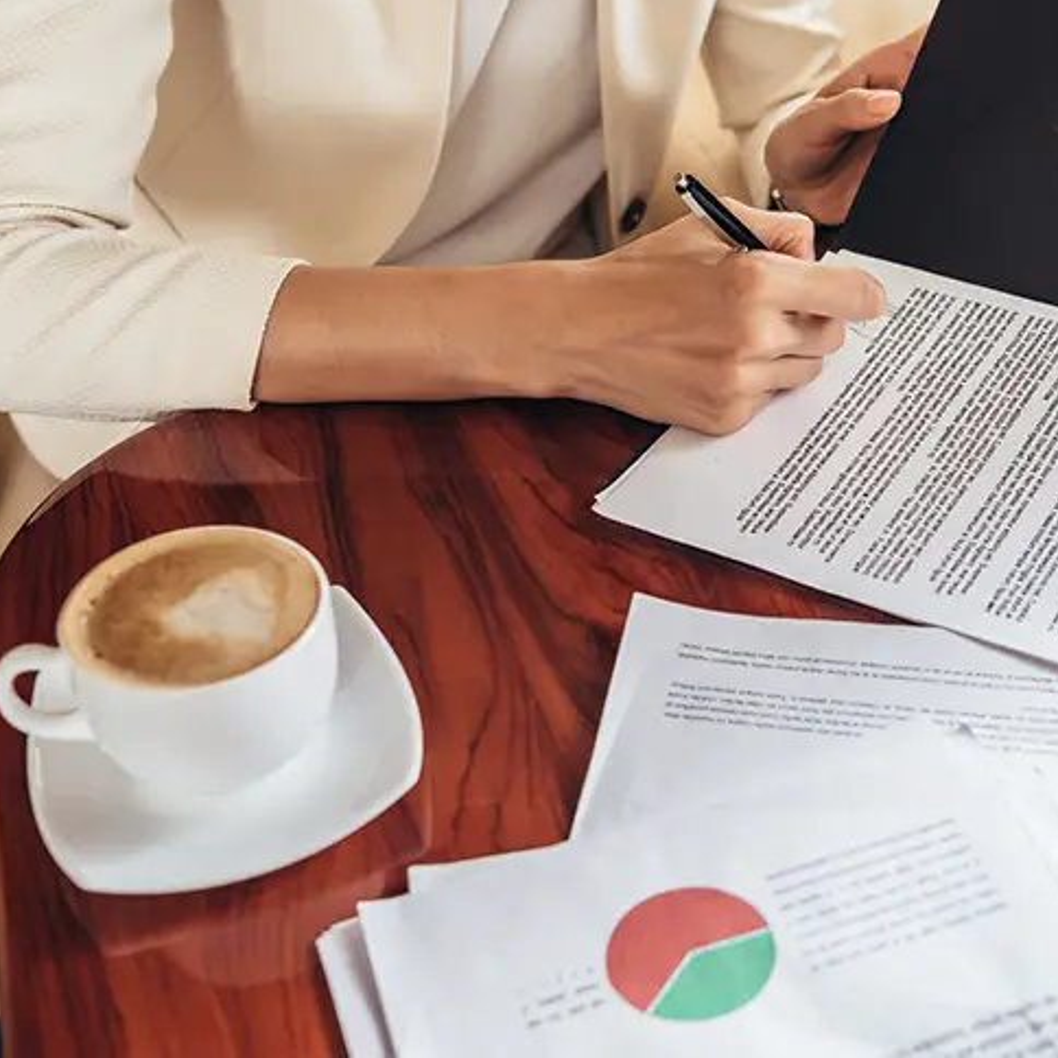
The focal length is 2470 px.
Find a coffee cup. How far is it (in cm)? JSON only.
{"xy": [189, 659], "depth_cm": 81.3}
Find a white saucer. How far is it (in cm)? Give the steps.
Pixel: (243, 820)
Edges: (51, 847), (422, 724)
Apparent span = √((422 − 51)² + (847 − 724)²) = 391 px
True span ≈ 13.4 cm
Distance = focal length × true span ÷ apparent span = 2470 × 13.4 ÷ 391 = 84.6 cm
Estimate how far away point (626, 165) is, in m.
1.301
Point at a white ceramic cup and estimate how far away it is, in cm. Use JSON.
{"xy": [186, 715], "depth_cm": 79.9}
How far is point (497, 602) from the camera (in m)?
0.938
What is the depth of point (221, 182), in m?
1.273
